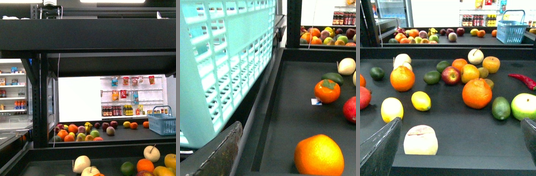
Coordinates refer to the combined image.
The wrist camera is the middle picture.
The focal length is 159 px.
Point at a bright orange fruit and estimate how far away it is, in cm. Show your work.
Pixel: (318, 155)
Edge pixels: (294, 153), (343, 156)
Size in pixels = sqrt((343 - 294)**2 + (156 - 153)**2) = 49 px
Real size ~ 10.0 cm
Distance = focal length * real size / size in pixels = 159 * 10.0 / 49 = 32.4 cm
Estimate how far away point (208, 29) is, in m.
0.172
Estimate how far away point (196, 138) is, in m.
0.198
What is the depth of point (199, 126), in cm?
18.8
